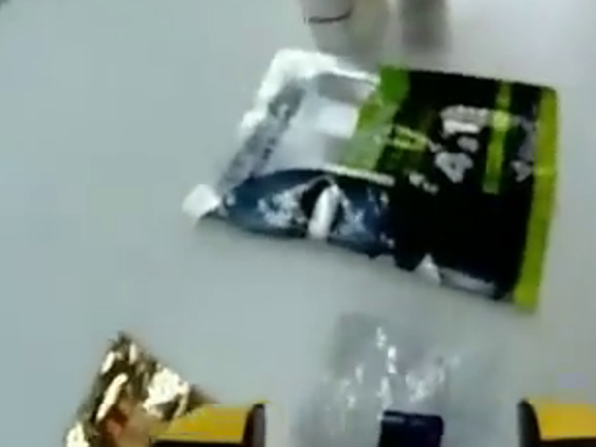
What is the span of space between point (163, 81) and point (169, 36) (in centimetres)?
6.5

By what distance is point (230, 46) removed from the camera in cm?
27.2

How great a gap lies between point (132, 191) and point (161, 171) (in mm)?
20

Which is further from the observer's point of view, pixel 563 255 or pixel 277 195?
pixel 277 195

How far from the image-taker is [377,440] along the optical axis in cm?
12.9

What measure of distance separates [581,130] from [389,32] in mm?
132

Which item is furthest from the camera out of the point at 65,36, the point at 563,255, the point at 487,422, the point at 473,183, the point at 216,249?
the point at 65,36

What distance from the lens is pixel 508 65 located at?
20.4 cm

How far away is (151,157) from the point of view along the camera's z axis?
0.757ft

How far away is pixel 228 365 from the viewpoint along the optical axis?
6.21 inches

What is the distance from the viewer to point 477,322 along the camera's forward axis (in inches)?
5.55

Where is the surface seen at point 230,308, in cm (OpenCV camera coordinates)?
(-2.9, 3.5, 17.0)

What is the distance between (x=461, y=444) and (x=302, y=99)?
181mm

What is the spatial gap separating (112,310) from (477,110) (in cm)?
20.0

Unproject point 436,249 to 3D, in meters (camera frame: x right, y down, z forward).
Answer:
(0.054, 0.010, 0.156)

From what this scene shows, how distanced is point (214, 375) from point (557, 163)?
178 mm

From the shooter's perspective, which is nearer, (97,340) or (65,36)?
(97,340)

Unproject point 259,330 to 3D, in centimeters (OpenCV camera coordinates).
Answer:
(-1.6, 4.2, 16.2)

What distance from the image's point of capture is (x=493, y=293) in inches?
5.63

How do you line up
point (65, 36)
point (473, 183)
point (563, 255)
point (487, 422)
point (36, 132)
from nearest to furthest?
point (487, 422) → point (563, 255) → point (473, 183) → point (36, 132) → point (65, 36)

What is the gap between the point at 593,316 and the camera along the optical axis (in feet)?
0.42

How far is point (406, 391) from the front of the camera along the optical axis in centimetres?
13.5
